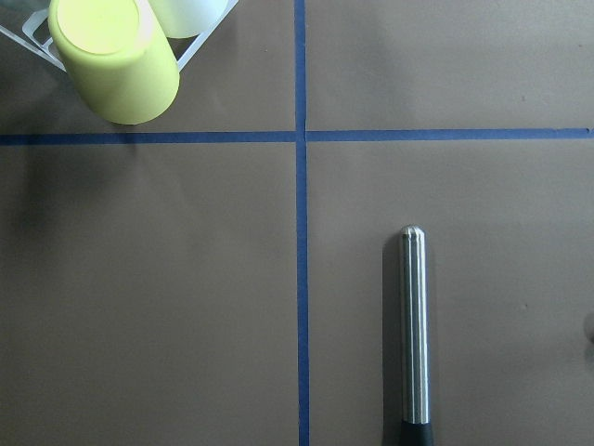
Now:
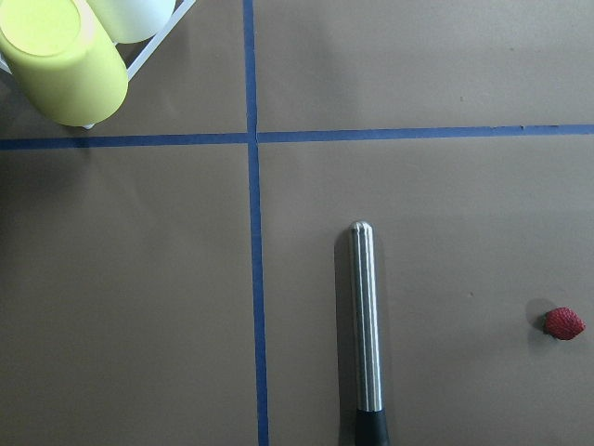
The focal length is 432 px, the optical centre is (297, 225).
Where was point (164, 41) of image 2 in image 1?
[213, 34]
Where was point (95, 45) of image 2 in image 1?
[152, 43]
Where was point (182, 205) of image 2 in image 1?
[227, 205]
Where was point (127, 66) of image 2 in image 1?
[177, 62]
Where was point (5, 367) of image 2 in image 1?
[49, 362]
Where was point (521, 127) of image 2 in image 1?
[586, 130]
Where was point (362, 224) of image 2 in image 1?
[414, 229]
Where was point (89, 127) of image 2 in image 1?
[136, 124]
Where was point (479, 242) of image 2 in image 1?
[537, 252]
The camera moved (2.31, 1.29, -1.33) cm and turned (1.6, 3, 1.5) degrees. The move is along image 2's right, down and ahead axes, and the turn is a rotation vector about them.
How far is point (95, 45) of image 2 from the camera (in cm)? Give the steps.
In image 1: (152, 43)
Lens distortion: small
With the camera's turn undone = (152, 43) rotated by (-1.6, -3, -1.5) degrees = (124, 58)
Disparity in x = 124 − 95 = 29 px
Pixels from centre = 124 − 297 = -173 px
Depth = (focal length × move right − pixels from centre × move ahead) ÷ disparity = (432 × 2.31 − (-173) × (-1.33)) ÷ 29 = (997.92 − 230.09) ÷ 29 = 767.83 ÷ 29 = 26.5 cm
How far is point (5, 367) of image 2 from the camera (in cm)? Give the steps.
In image 1: (49, 362)
Lens distortion: small
With the camera's turn undone = (49, 362) rotated by (-1.6, -3, -1.5) degrees = (19, 387)
Disparity in y = 387 − 367 = 20 px
Pixels from centre = 387 − 225 = 162 px
Depth = (focal length × move down − pixels from centre × move ahead) ÷ disparity = (432 × 1.29 − 162 × (-1.33)) ÷ 20 = (557.28 − (-215.46)) ÷ 20 = 772.74 ÷ 20 = 38.6 cm
